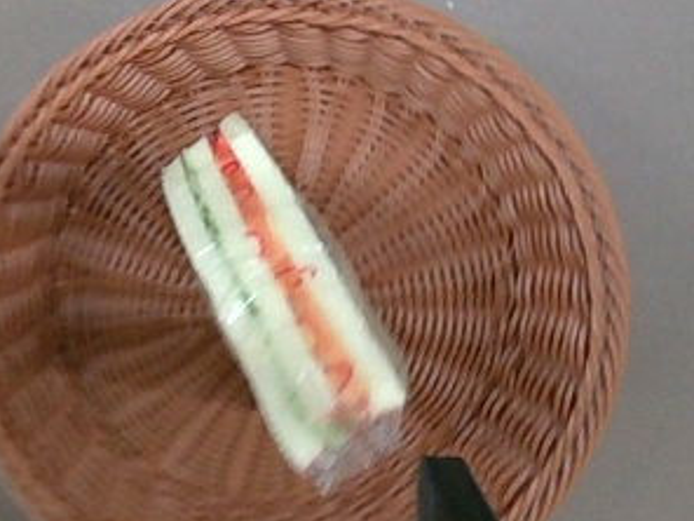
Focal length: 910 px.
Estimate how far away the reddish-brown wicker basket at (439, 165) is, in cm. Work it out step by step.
Physical size ≈ 28.7 cm
Opposite edges: (5, 470), (570, 131)
Size in the image = √((570 - 5)² + (470 - 131)²) = 659 px
Depth = focal length · physical size / size in the image = 910 · 28.7 / 659 = 39.6 cm
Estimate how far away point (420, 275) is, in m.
0.425
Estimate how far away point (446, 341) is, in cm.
42.9
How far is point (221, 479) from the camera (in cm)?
44.9
